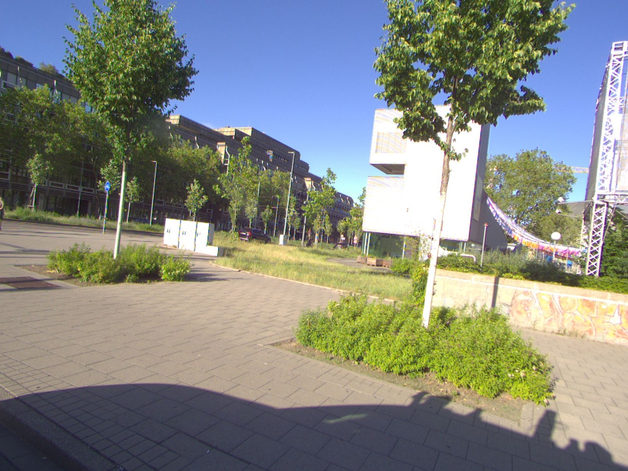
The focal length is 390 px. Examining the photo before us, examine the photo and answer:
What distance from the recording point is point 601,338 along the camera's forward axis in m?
7.14

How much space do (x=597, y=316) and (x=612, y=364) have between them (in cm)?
197

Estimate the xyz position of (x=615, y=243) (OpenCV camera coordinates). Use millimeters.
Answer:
(10922, 284, 13664)

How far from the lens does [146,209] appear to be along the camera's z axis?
78450 millimetres

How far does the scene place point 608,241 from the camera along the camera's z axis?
13890 millimetres

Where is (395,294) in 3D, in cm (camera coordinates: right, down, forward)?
(206, 143, 972)

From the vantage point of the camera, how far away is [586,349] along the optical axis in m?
6.38

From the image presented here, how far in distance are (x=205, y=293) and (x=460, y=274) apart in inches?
217

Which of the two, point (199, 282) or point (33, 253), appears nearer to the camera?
point (199, 282)

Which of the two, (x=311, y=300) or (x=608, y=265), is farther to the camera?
(x=608, y=265)

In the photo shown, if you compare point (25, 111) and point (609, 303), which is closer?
point (609, 303)

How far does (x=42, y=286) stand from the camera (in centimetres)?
682

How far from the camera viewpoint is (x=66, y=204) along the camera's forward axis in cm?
7191

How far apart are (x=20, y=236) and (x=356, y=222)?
34599 mm

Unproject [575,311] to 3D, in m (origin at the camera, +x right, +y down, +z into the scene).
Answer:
(5.14, 1.44, 7.39)

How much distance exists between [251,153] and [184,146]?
4976 cm

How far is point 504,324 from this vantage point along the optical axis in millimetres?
4913

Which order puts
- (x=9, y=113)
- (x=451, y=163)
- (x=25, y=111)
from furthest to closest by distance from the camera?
1. (x=25, y=111)
2. (x=9, y=113)
3. (x=451, y=163)

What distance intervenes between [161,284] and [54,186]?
68.4 metres

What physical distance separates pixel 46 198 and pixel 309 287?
75.0 m

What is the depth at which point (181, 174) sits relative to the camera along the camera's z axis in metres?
73.9

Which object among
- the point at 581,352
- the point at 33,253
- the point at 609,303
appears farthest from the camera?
the point at 33,253

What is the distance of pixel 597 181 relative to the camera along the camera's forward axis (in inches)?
514
